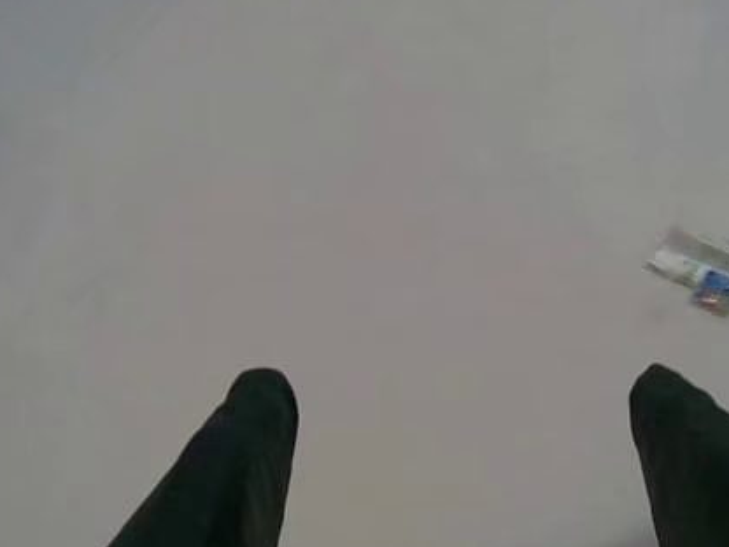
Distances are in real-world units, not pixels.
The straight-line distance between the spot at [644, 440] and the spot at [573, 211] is 40 cm.
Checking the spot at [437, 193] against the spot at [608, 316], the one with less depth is the spot at [608, 316].
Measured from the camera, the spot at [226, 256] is 50 cm away.
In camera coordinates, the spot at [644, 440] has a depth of 10 cm.
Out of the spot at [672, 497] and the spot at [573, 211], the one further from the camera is the spot at [573, 211].
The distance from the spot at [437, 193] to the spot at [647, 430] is 43 cm.
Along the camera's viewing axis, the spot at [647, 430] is 10 cm out.
